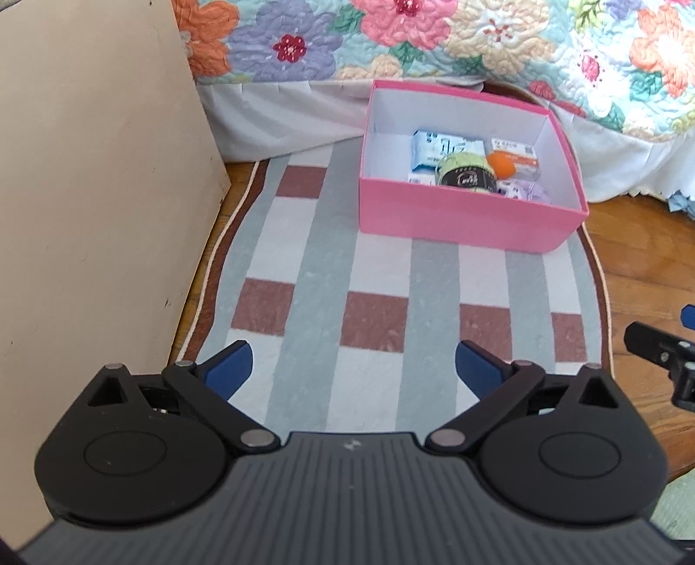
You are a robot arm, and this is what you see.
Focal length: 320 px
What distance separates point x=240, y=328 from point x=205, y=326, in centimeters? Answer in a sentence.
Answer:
From point x=240, y=328 to point x=205, y=326 it is 4.7 centimeters.
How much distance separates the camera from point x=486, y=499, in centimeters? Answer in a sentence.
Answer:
The distance between the lens and point x=486, y=499 is 4.2 centimeters.
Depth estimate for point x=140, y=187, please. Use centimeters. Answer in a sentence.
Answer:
The camera sees point x=140, y=187 at a depth of 26.8 centimeters.
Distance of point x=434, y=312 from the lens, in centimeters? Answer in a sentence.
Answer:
The range from the camera to point x=434, y=312 is 37.0 centimeters.
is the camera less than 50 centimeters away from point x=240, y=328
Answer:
Yes.
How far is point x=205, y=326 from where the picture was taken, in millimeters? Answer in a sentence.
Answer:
Point x=205, y=326 sits 363 millimeters from the camera.
